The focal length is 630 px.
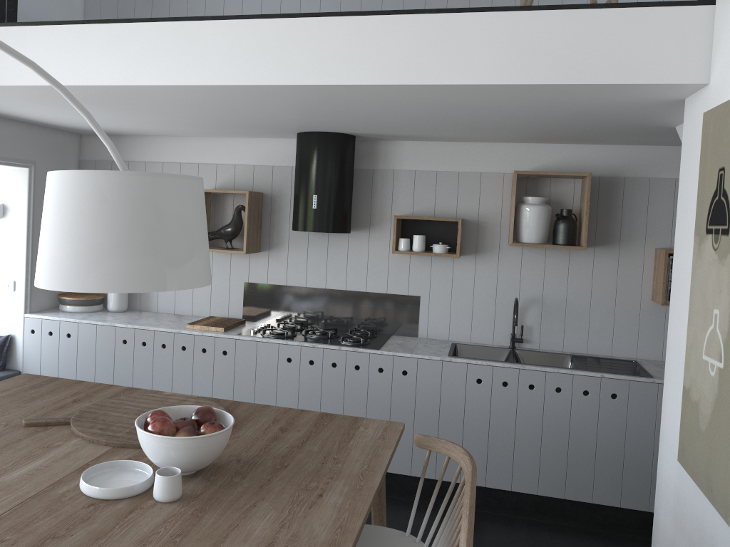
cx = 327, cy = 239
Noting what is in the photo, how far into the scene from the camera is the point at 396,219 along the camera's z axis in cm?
428

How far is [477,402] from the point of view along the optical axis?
12.6 feet

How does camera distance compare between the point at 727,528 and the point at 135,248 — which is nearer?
the point at 135,248

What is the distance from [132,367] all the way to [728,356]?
12.1 feet

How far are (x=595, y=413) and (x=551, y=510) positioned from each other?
649mm

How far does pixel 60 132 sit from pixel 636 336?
4449 mm

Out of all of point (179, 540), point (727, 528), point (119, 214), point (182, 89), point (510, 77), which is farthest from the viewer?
point (182, 89)

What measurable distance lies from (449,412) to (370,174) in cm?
174

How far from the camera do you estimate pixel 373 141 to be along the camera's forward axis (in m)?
4.56

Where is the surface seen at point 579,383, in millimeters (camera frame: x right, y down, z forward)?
(1480, 846, 3704)

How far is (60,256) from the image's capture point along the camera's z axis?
150cm

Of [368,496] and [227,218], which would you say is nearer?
[368,496]

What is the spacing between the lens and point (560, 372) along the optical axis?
12.2 feet

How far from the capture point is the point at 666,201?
408 centimetres

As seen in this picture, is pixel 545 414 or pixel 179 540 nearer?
pixel 179 540

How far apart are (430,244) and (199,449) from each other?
2.84 m

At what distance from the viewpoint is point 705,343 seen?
201 cm

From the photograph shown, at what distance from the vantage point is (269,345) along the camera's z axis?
4185mm

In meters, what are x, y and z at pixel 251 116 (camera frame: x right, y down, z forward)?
(-0.46, -0.72, 3.69)

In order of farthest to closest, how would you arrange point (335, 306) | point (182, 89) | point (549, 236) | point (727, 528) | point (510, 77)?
point (335, 306)
point (549, 236)
point (182, 89)
point (510, 77)
point (727, 528)

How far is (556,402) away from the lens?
12.3ft

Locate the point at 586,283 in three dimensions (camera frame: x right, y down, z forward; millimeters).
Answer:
(1725, 295, 4213)

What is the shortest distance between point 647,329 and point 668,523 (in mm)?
1900
